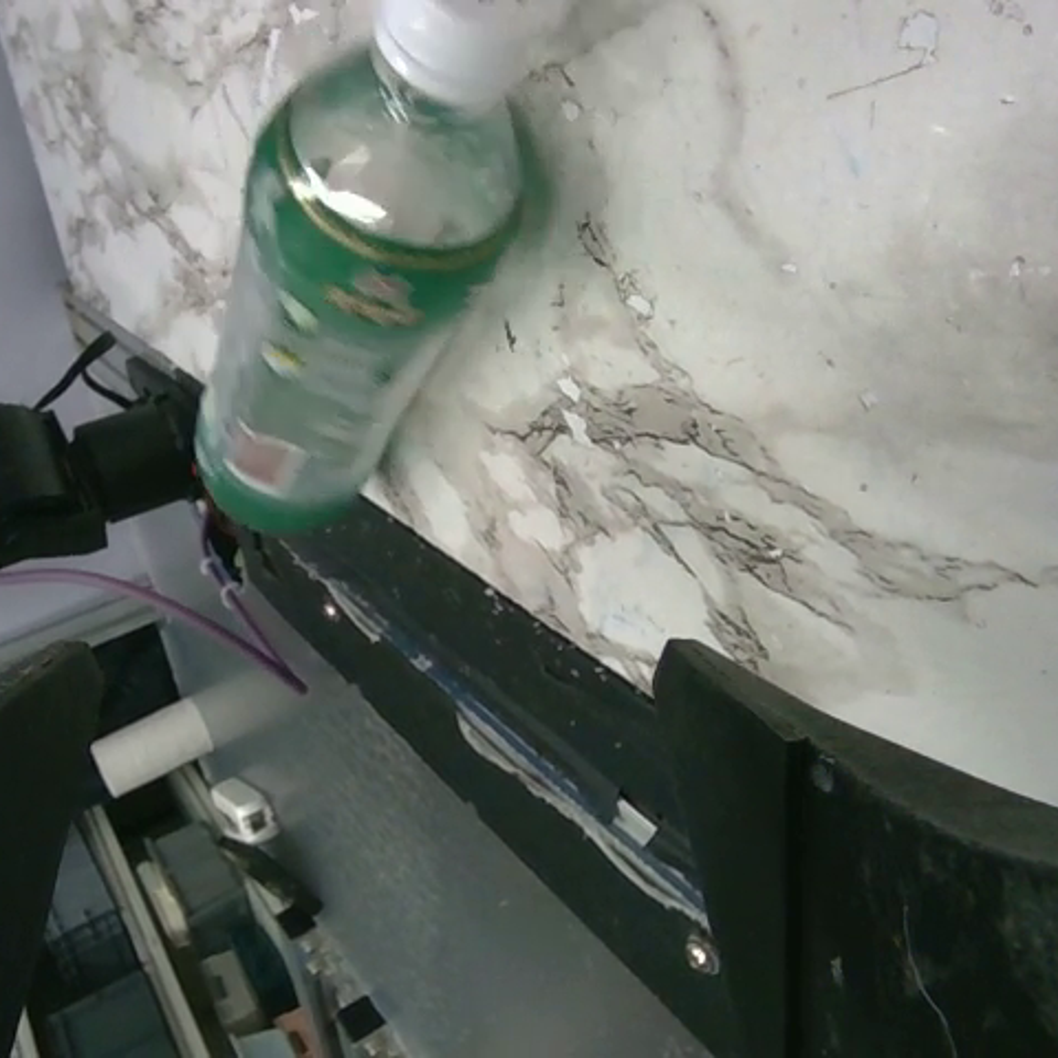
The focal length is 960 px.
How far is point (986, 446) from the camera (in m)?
0.156
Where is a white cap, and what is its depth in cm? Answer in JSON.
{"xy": [457, 49], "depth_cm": 17.9}
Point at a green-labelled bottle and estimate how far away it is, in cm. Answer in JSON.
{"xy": [384, 175], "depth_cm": 20.0}
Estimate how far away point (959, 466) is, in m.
0.162
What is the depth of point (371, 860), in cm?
59.1
